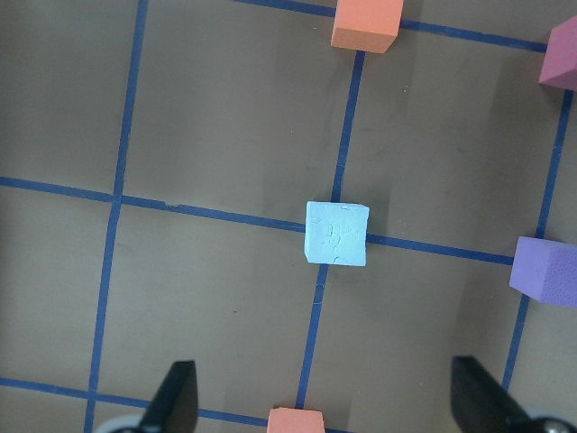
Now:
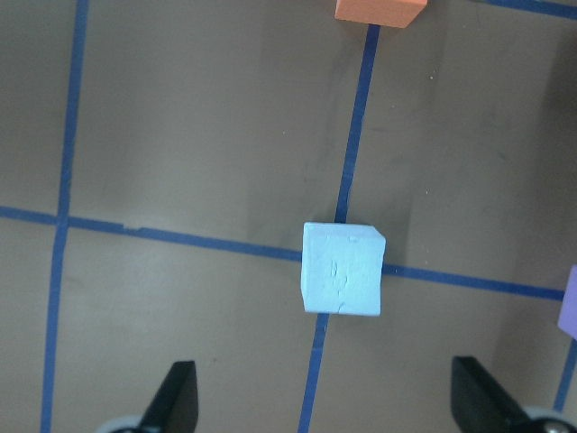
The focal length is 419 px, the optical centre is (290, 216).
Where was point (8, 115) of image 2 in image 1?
[79, 116]
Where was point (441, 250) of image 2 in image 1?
[414, 224]
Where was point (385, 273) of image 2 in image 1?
[371, 241]
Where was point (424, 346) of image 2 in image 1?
[402, 303]
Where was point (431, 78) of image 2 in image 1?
[404, 90]
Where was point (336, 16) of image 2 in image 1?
[332, 44]
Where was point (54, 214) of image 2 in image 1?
[111, 193]
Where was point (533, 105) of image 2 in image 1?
[482, 112]
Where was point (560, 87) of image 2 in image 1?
[503, 98]
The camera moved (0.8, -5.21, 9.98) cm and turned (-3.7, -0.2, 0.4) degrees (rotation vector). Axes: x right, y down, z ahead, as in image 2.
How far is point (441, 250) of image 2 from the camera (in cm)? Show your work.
In image 1: (414, 224)
Lens distortion: small
Corrected for the turn = (414, 224) rotated by (3.7, 0.2, -0.4) degrees = (416, 196)
Parallax in y = 196 - 250 = -54 px
Pixels from centre = 196 - 216 = -20 px
Depth = (focal length * move down - pixels from centre * move ahead) / parallax = (419 * (-5.21) - (-20) * 9.98) / (-54) = (-2182.99 - (-199.6)) / (-54) = -1983.39 / (-54) = 36.7 cm
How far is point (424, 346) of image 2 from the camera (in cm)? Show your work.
In image 1: (402, 303)
Lens distortion: small
Corrected for the turn = (402, 303) rotated by (3.7, 0.2, -0.4) degrees = (403, 274)
Parallax in y = 274 - 346 = -72 px
Pixels from centre = 274 - 216 = 58 px
Depth = (focal length * move down - pixels from centre * move ahead) / parallax = (419 * (-5.21) - 58 * 9.98) / (-72) = (-2182.99 - 578.84) / (-72) = -2761.83 / (-72) = 38.4 cm
